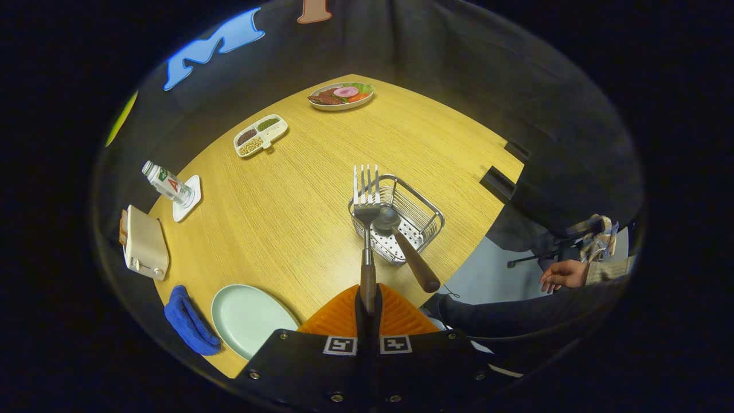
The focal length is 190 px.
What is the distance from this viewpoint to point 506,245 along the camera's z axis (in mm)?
1100

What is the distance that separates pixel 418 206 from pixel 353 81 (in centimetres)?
68.1

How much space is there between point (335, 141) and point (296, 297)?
0.371 meters

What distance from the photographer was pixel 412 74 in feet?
1.740

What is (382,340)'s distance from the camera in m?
0.061

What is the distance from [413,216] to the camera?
0.286 metres

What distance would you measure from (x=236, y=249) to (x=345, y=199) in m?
0.238

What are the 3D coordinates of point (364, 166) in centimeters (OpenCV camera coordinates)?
(-1.4, -9.5, 35.0)

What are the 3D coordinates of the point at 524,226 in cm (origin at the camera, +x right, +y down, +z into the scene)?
(117.9, 15.4, 105.3)

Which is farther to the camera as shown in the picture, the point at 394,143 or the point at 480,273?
the point at 480,273

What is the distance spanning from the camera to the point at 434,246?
0.860ft

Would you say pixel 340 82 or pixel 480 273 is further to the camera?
pixel 480 273

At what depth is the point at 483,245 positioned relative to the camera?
3.741ft

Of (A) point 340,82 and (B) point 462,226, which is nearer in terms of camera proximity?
(B) point 462,226

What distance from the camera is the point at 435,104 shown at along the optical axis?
1.562 feet

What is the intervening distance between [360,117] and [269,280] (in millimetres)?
478

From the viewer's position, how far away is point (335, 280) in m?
0.246
